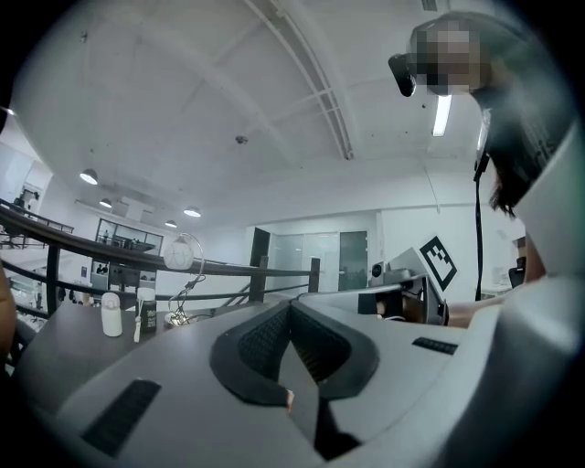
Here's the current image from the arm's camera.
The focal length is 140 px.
1. Please report the distance between the lens and the spot at pixel (x=303, y=112).
It's roughly 1.92m from the lens.
2. What's the additional depth of the spot at pixel (x=194, y=200) compared with the spot at pixel (x=368, y=249)?
by 0.92m
3. Measure the straight-line distance from the spot at pixel (x=168, y=188) to the spot at pixel (x=385, y=145).
They're about 6.21m apart.
4. Which object lies further away from the lens, the spot at pixel (x=385, y=145) or the spot at pixel (x=168, y=188)?
The spot at pixel (x=168, y=188) sits farther back.
